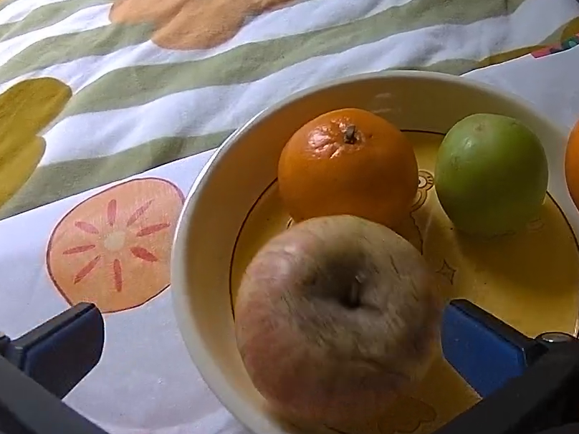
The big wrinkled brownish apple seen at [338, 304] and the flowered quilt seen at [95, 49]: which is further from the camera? the flowered quilt
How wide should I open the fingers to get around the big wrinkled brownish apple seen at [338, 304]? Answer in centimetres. 6.9 cm
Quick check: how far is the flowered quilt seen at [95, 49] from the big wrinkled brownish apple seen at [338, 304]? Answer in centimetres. 62.8 cm
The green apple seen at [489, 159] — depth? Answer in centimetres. 20.9 cm
